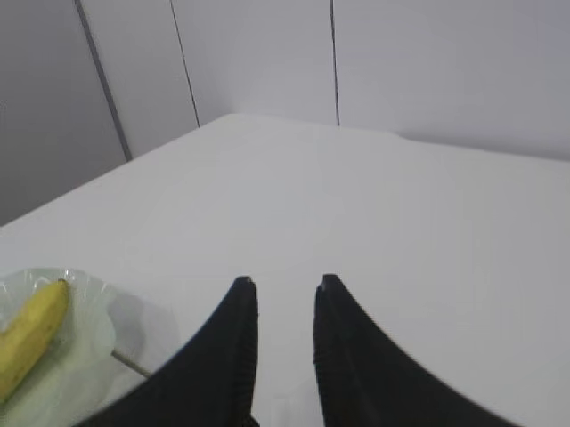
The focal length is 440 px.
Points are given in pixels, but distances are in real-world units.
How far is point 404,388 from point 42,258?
25.31 inches

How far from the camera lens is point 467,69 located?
0.707 m

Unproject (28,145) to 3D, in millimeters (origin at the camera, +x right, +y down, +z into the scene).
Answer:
(-739, -147, 1262)

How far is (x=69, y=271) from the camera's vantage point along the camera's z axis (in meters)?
0.475

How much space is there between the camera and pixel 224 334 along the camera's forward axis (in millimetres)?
86

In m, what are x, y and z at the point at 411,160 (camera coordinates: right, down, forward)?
(0.208, -0.061, 0.734)

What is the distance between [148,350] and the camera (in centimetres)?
43.7

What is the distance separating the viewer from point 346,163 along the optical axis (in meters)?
0.756

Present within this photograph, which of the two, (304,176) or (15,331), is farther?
(304,176)

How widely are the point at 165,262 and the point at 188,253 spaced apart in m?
0.032

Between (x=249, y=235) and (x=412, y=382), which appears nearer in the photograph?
(x=412, y=382)

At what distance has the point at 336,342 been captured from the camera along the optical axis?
0.085 m

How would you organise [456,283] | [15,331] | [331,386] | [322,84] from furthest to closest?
[322,84]
[456,283]
[15,331]
[331,386]

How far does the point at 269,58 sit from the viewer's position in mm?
936

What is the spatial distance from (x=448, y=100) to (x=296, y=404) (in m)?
0.575

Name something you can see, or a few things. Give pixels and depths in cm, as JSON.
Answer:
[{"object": "banana", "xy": [31, 338], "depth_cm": 41.5}]

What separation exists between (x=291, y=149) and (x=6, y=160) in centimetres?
88.1

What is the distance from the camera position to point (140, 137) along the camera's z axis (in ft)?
4.685
